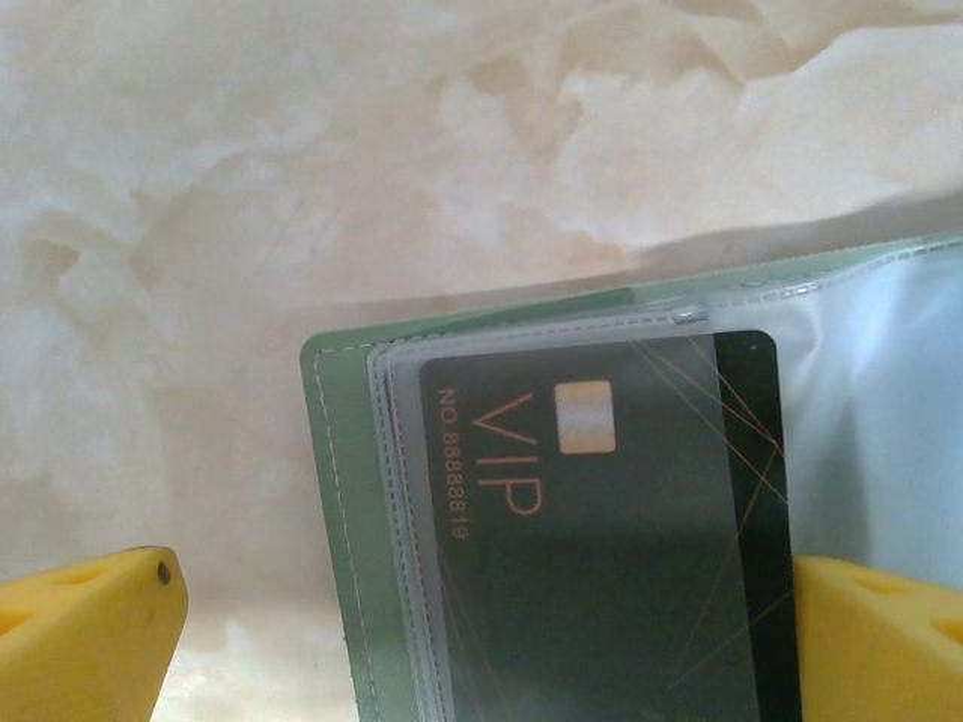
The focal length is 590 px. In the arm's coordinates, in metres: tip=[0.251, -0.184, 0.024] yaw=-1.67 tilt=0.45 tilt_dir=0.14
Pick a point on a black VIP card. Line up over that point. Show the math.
Black VIP card: at (610, 510)
Where the gripper would land: (479, 573)
Offset right in the image ≈ 0.021 m
Offset up in the image ≈ 0.011 m
Image right, in the arm's axes = (cos(yaw), sin(yaw)) = (cos(-1.67), sin(-1.67)) = (-0.099, -0.995)
Image up, in the arm's axes = (-sin(yaw), cos(yaw)) = (0.995, -0.099)
Move = offset right × image right + offset up × image up = 0.021 × (-0.099, -0.995) + 0.011 × (0.995, -0.099) = (0.009, -0.022) m
Goal = tip + move = (0.251, -0.184) + (0.009, -0.022) = (0.260, -0.206) m
Length of the move = √(0.009² + (-0.022)²) = 0.024 m
Already lined up (within 0.02 m)? 0.024 ≥ 0.02, so no
